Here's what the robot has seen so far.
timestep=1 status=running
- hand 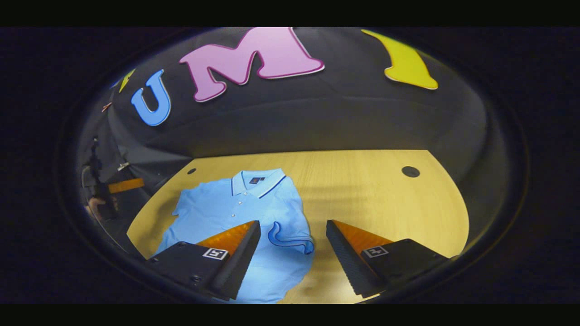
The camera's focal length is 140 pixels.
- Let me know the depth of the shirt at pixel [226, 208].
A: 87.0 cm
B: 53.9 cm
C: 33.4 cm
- C
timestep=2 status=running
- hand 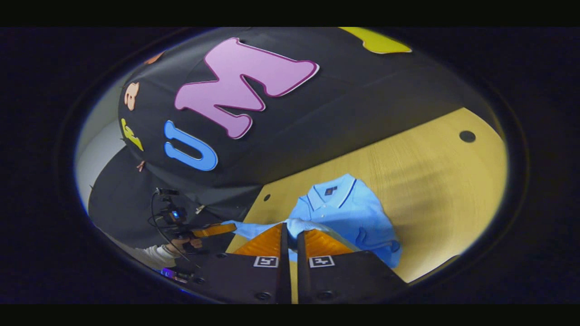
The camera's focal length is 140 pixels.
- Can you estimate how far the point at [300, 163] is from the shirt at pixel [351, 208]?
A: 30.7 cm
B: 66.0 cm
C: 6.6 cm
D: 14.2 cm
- A
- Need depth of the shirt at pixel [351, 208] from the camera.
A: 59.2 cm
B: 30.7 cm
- B
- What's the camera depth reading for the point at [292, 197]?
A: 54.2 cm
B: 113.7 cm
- A
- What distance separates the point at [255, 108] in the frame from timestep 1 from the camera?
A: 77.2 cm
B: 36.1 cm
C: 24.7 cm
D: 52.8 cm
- B
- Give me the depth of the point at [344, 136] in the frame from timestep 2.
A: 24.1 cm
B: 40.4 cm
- B
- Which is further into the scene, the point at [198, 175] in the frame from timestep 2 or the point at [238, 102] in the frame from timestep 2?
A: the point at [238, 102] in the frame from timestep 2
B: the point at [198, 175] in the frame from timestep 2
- B
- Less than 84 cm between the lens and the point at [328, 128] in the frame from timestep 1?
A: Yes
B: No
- A
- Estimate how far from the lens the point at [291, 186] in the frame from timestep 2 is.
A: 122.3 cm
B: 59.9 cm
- B
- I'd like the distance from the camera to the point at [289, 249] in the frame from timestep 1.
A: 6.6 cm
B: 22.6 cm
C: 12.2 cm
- B
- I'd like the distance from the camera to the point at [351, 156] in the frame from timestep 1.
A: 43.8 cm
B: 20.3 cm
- A
